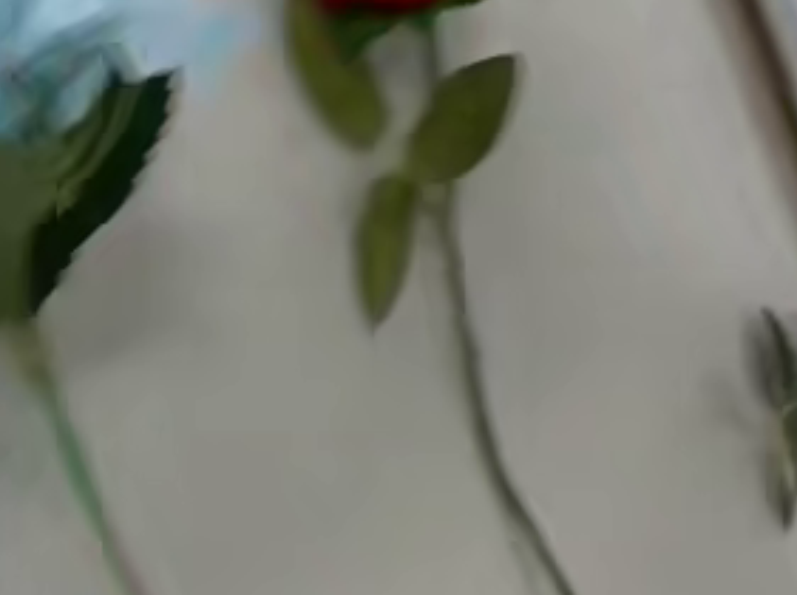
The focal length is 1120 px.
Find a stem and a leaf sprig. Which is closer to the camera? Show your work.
Stem: at (32, 358), depth ≈ 32.2 cm
Leaf sprig: at (789, 372), depth ≈ 64.3 cm
Compare the depths: 32.2 < 64.3
Answer: stem
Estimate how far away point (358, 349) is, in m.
0.418
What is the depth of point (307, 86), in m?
0.418
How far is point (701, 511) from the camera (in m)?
0.569
